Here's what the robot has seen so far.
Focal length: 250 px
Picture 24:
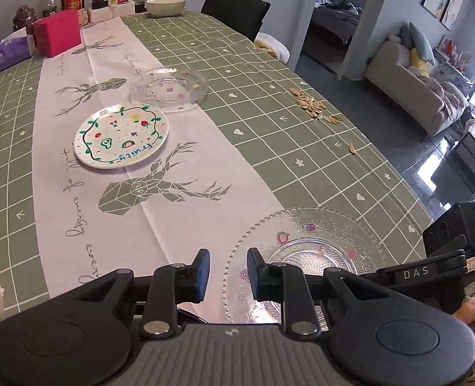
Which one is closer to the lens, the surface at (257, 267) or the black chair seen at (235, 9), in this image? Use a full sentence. Between the surface at (257, 267) and the black chair seen at (235, 9), the one closer to the camera is the surface at (257, 267).
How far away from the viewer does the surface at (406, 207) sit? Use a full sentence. The surface at (406, 207) appears at a camera distance of 353 mm.
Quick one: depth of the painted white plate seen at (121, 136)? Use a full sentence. The painted white plate seen at (121, 136) appears at a camera distance of 336 mm.
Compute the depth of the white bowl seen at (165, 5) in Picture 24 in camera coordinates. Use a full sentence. The scene depth at the white bowl seen at (165, 5) in Picture 24 is 666 mm.
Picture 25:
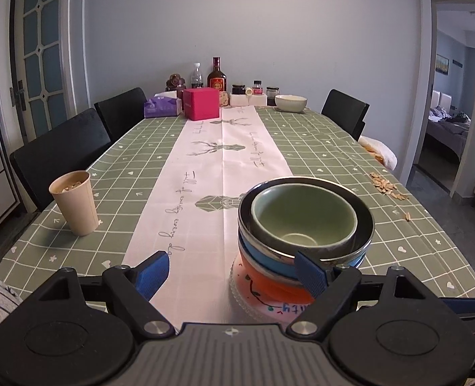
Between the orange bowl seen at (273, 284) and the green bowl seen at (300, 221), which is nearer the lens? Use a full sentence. Looking at the green bowl seen at (300, 221) and the orange bowl seen at (273, 284), the camera sits closer to the orange bowl.
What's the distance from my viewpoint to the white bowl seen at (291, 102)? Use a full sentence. Seen from the camera, the white bowl seen at (291, 102) lies at a depth of 1028 mm.
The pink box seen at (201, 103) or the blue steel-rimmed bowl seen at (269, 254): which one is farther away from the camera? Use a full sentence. In this photo, of the pink box seen at (201, 103) and the blue steel-rimmed bowl seen at (269, 254), the more distant one is the pink box.
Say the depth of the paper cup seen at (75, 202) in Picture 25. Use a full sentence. Seen from the camera, the paper cup seen at (75, 202) in Picture 25 lies at a depth of 317 mm.
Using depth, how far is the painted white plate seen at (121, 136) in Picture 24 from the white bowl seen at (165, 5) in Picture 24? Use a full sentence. A straight line from the painted white plate seen at (121, 136) in Picture 24 to the white bowl seen at (165, 5) in Picture 24 would be 662 mm long.
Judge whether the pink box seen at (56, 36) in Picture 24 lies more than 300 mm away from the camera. yep
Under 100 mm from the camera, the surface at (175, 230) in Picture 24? nope
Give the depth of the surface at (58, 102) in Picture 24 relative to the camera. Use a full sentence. The depth of the surface at (58, 102) in Picture 24 is 376 mm.
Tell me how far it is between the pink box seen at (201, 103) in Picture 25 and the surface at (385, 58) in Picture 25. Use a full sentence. The Euclidean distance from the pink box seen at (201, 103) in Picture 25 to the surface at (385, 58) in Picture 25 measures 1134 mm.
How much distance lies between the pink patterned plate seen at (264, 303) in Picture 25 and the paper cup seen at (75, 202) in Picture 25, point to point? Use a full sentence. From the pink patterned plate seen at (264, 303) in Picture 25 to the paper cup seen at (75, 202) in Picture 25 it is 295 mm.
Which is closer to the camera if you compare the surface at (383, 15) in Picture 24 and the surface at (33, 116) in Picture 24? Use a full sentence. Between the surface at (383, 15) in Picture 24 and the surface at (33, 116) in Picture 24, the lens is nearest to the surface at (33, 116) in Picture 24.
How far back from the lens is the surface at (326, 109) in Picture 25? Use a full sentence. The estimated depth of the surface at (326, 109) in Picture 25 from the camera is 1119 mm.
